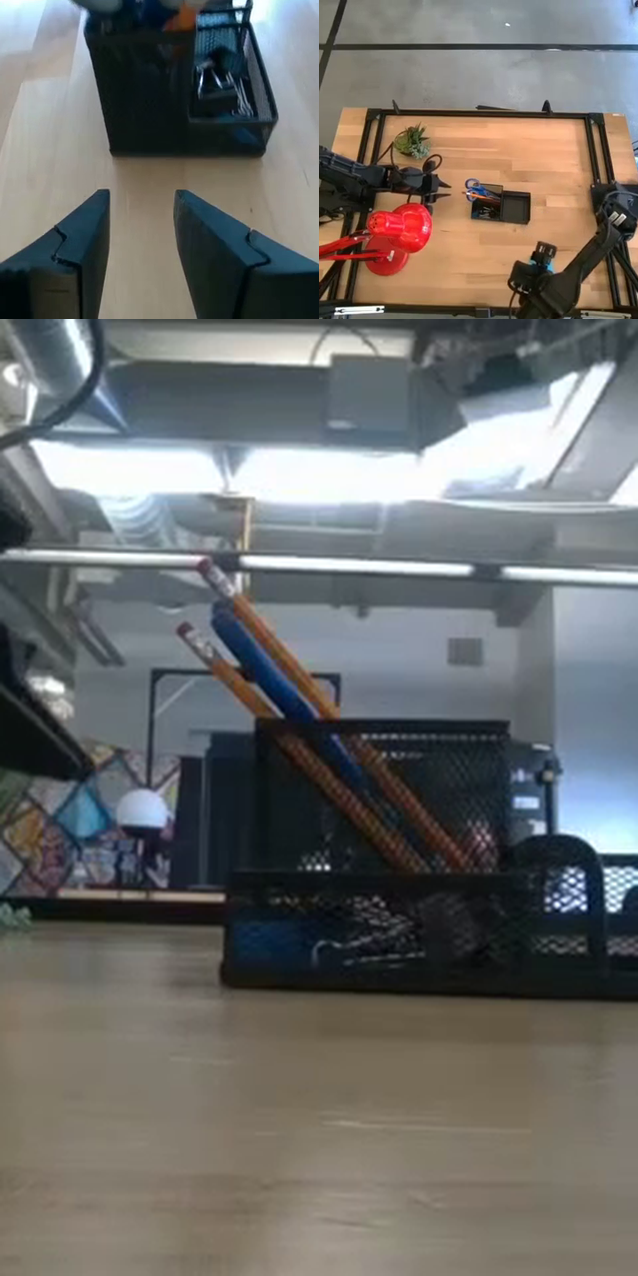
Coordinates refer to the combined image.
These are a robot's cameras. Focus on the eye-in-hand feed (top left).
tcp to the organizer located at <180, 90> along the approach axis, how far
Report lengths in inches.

3.1 inches

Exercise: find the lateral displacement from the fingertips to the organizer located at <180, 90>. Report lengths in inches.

right: 1.0 inches

